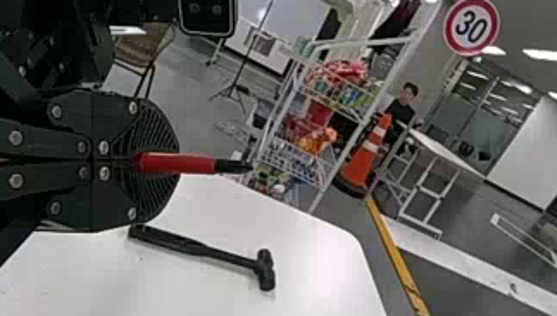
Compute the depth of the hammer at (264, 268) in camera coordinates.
about 1.7 feet
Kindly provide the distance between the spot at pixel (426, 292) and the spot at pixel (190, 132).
about 6.9 feet
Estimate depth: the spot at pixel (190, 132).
about 10.1 feet
